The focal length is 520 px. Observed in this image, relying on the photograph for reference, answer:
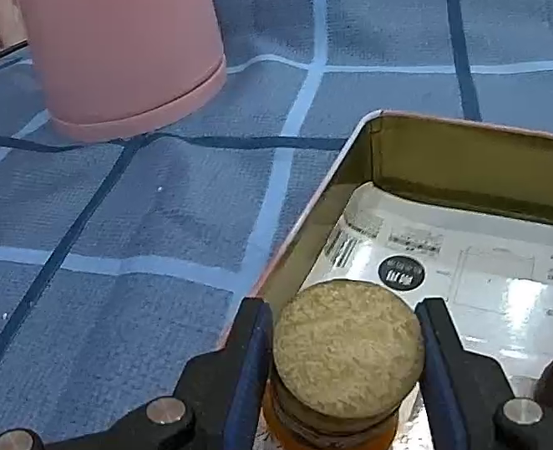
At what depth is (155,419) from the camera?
80mm

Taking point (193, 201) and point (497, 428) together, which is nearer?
point (497, 428)

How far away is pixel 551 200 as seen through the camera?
0.668ft

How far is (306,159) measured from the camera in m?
0.270

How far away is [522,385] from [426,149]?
109 mm

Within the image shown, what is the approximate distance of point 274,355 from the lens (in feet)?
0.346

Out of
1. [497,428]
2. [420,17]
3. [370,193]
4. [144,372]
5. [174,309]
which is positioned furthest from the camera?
[420,17]

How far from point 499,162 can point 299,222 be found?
97 mm

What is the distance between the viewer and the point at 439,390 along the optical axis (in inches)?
3.47

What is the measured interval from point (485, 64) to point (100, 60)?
0.853 ft

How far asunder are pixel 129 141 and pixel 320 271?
171 millimetres

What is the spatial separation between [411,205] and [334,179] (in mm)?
59

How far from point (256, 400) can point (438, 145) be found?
151mm

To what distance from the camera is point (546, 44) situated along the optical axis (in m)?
0.324

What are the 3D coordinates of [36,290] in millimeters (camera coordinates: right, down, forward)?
(-114, 32, 224)

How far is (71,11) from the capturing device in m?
0.272

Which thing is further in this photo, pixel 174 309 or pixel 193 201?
pixel 193 201

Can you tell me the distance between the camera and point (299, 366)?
10.3cm

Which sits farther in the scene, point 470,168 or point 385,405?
point 470,168

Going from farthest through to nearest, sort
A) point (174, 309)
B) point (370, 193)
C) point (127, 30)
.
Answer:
point (127, 30)
point (370, 193)
point (174, 309)

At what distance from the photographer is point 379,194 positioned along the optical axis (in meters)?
0.236

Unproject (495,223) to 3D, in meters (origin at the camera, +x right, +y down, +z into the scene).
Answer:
(0.097, 0.001, 0.214)

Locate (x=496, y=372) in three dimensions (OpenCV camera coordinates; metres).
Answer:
(0.041, 0.029, 0.089)
